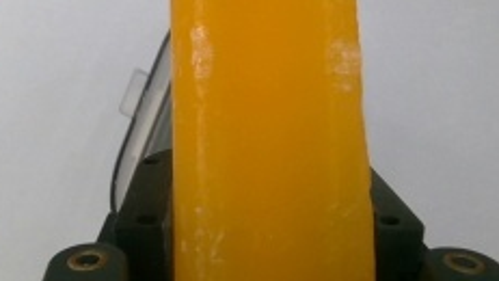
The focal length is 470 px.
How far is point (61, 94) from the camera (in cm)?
27.2
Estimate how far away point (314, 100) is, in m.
0.08
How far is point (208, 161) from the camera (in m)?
0.08
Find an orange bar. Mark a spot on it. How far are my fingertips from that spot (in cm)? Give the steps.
Where the fingertips would meet: pixel (239, 180), depth ≈ 10.8 cm
Orange bar: pixel (273, 230), depth ≈ 7.5 cm
Forward = object depth − fingertip depth = 7.5 − 10.8 = -3.3 cm
Right of the fingertips ≈ 0.4 cm
Down from the fingertips ≈ 0.9 cm
Straight-line distance = √(forward² + right² + down²) = √((-3.3)² + 0.4² + 0.9²) = 3.4 cm
